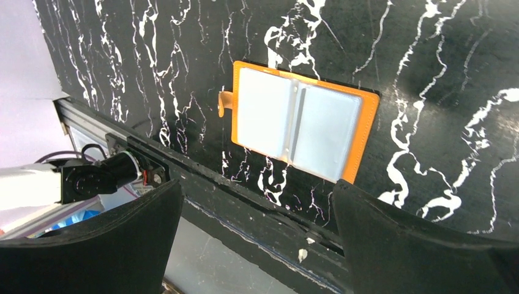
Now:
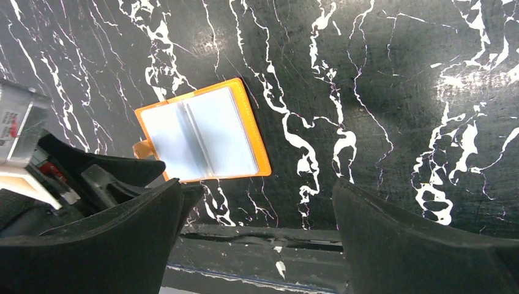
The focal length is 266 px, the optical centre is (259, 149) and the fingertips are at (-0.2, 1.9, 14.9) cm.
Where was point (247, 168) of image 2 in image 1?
[329, 172]
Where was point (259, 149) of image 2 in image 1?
[353, 164]
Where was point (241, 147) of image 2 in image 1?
[336, 154]
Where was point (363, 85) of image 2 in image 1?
[508, 170]
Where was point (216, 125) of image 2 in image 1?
[323, 123]
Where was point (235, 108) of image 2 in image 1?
[354, 120]
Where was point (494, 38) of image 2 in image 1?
out of view
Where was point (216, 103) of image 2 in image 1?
[337, 105]
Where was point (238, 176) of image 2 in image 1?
[314, 173]
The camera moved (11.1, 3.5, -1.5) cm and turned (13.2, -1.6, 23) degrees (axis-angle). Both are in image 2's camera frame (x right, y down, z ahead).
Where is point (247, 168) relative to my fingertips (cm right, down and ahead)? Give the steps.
Same point in image 1: (329, 172)
Lens distortion: small
With the camera's turn undone = (329, 172) rotated by (-13.2, 1.6, -23) degrees = (355, 202)
Parallax in x = 355 - 247 = 108 px
Pixels from centre = 355 - 259 = 96 px
Depth = (focal length · move right - pixels from centre · move ahead) / parallax = (266 · 11.1 - 96 · (-1.5)) / 108 = (2952.6 - (-144)) / 108 = 3096.6 / 108 = 28.7 cm
Right of the camera = (x - centre x) · depth / focal length = (247 - 259) · 28.7 / 266 = -1.3 cm
Down from the camera = (y - centre y) · depth / focal length = (168 - 149) · 28.7 / 266 = 2.0 cm
Offset = (right, down, depth) - fingertips = (-1.3, 2.0, 28.7) - (-0.2, 1.9, 14.9) = (-1.1, 0.1, 13.8) cm
Between the fingers? no
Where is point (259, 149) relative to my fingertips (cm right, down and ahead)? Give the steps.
Same point in image 1: (353, 164)
Lens distortion: small
With the camera's turn undone = (353, 164) rotated by (-13.2, 1.6, -23) degrees = (374, 185)
Parallax in x = 374 - 259 = 115 px
Pixels from centre = 374 - 259 = 115 px
Depth = (focal length · move right - pixels from centre · move ahead) / parallax = (266 · 11.1 - 115 · (-1.5)) / 115 = (2952.6 - (-172.5)) / 115 = 3125.1 / 115 = 27.2 cm
Right of the camera = (x - centre x) · depth / focal length = (259 - 259) · 27.2 / 266 = 0.0 cm
Down from the camera = (y - centre y) · depth / focal length = (149 - 149) · 27.2 / 266 = 0.0 cm
Offset = (right, down, depth) - fingertips = (0.0, 0.0, 27.2) - (-0.2, 1.9, 14.9) = (0.2, -1.9, 12.3) cm
Between the fingers? no
